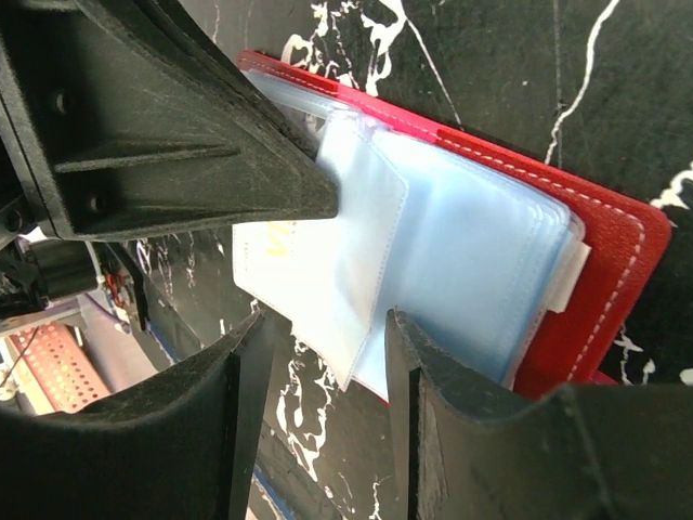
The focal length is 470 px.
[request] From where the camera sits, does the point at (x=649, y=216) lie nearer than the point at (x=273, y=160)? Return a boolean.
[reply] True
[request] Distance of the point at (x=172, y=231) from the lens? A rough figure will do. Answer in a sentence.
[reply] It's about 14 cm away.
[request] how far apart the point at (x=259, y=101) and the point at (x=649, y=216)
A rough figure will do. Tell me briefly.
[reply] Looks like 10 cm.
